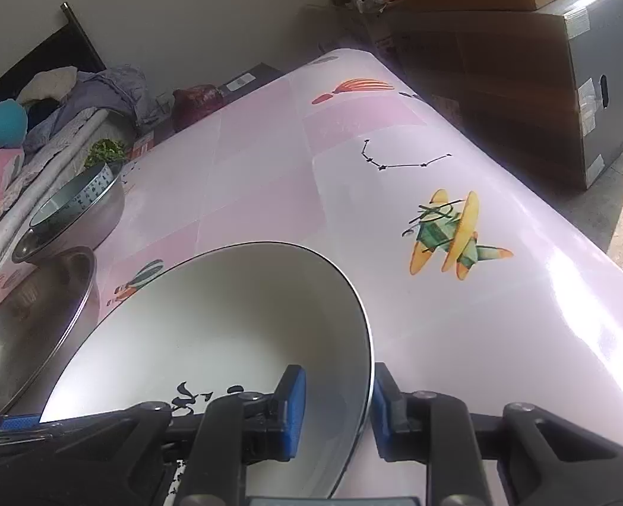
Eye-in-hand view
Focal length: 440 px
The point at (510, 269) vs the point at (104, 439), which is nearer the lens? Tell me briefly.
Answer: That's the point at (104, 439).
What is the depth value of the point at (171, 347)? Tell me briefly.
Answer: About 0.210m.
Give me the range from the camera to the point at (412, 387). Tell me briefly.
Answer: Maybe 0.160m.
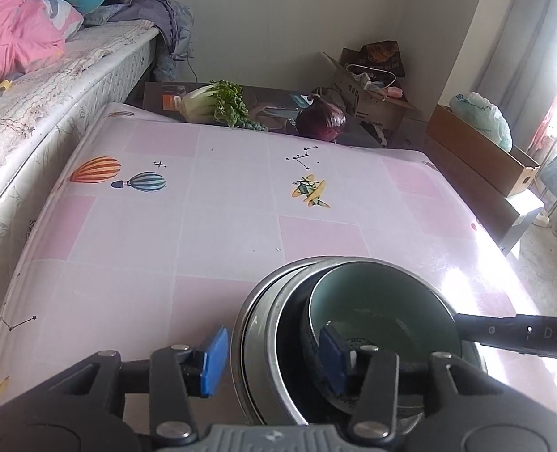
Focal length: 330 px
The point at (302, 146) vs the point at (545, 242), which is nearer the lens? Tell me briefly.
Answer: That's the point at (302, 146).
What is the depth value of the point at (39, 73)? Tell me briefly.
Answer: About 0.505m.
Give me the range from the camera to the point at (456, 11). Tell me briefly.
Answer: Maybe 1.213m.
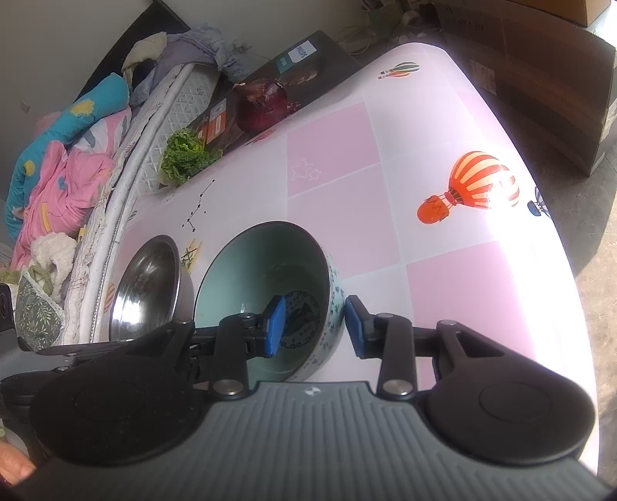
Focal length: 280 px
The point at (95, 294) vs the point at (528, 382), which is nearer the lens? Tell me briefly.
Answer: That's the point at (528, 382).
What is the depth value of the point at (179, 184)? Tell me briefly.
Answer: About 0.531m.
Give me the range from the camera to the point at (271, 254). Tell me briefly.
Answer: Maybe 0.182m.
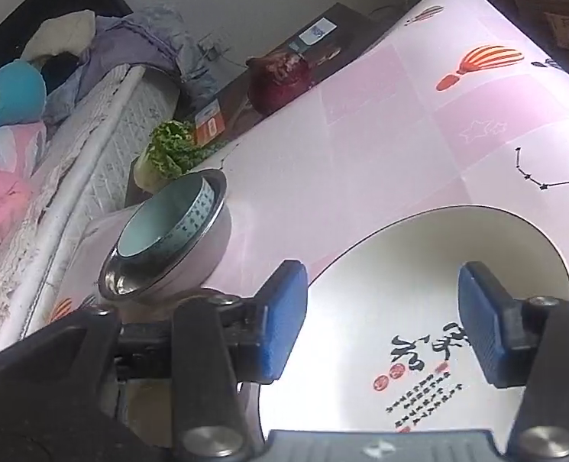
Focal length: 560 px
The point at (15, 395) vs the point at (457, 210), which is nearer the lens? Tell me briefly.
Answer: That's the point at (15, 395).
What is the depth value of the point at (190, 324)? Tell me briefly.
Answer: About 0.095m.
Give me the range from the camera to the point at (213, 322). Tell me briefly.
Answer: Maybe 0.096m.
